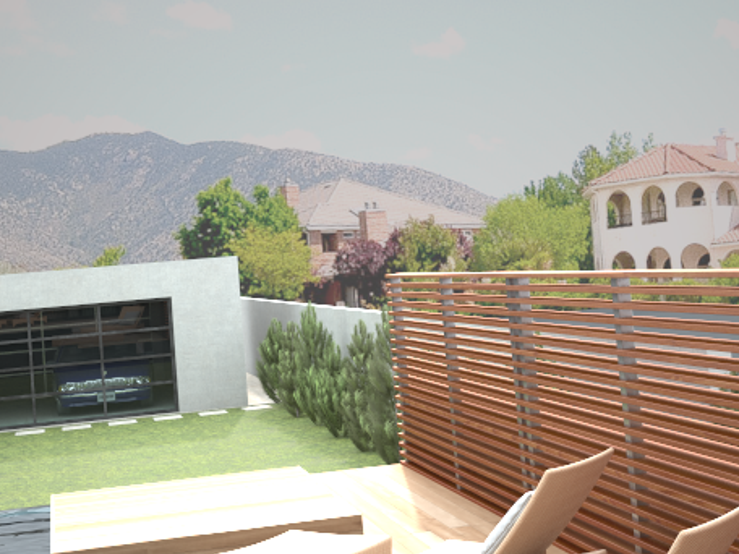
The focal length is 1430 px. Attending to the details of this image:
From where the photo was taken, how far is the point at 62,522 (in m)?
10.3

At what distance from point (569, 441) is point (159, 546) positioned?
270 cm

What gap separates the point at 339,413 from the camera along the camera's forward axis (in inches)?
808

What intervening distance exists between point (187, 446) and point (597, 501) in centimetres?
1335

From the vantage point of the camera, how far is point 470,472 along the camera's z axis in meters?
11.3

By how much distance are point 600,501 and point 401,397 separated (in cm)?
458

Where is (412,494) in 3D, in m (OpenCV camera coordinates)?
(0.35, 1.73, 11.63)

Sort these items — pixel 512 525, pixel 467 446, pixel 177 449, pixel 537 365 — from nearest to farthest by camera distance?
pixel 512 525, pixel 537 365, pixel 467 446, pixel 177 449

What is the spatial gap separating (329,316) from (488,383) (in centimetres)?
1347

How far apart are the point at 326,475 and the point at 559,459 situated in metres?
4.12

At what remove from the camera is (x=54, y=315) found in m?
26.2

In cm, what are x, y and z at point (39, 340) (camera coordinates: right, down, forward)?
(-595, 114, 2618)

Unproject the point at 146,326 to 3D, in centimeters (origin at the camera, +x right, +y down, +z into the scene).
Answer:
(-409, 90, 2659)

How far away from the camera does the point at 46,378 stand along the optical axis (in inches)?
1032

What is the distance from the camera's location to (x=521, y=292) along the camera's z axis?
31.6ft

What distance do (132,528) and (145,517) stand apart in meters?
0.40

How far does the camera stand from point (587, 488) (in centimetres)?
761

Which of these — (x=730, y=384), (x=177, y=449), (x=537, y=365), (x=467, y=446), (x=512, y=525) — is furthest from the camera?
(x=177, y=449)

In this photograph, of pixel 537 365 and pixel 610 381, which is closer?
pixel 610 381

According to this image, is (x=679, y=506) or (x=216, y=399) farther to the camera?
(x=216, y=399)

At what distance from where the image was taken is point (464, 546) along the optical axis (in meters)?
8.13

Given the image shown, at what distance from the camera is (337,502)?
10.1 metres

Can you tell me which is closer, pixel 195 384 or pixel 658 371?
pixel 658 371
